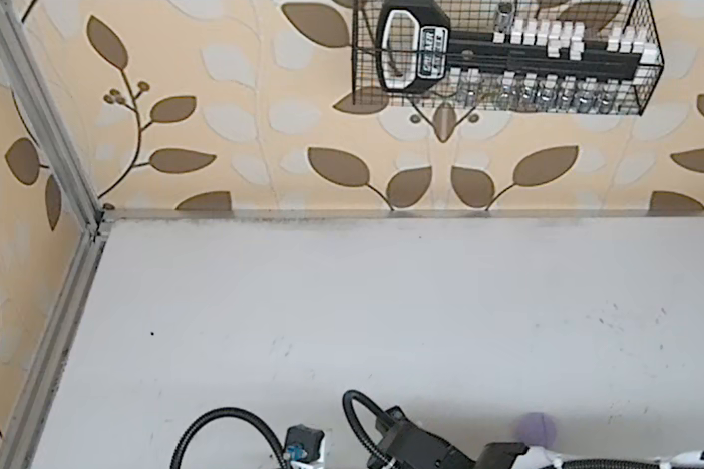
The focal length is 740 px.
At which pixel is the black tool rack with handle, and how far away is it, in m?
(418, 47), 0.847 m
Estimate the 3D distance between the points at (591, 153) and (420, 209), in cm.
29.3
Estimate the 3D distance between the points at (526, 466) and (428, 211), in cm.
68.9
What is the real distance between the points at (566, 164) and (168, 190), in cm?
65.5
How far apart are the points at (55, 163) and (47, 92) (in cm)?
12.1
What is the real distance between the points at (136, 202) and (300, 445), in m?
0.714
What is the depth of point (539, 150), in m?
1.163
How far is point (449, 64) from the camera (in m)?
0.867
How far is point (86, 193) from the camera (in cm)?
121.8
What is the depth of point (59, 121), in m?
1.123
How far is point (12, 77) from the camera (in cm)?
103.3
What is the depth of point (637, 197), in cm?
122.9
